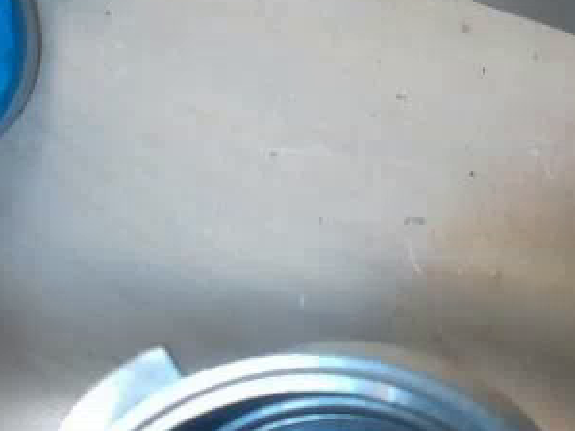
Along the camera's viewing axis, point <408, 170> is 24 cm out.
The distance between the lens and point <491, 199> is 24 cm.
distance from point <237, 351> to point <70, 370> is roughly 4 cm
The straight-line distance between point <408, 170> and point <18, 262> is 9 cm.
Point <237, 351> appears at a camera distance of 25 cm.
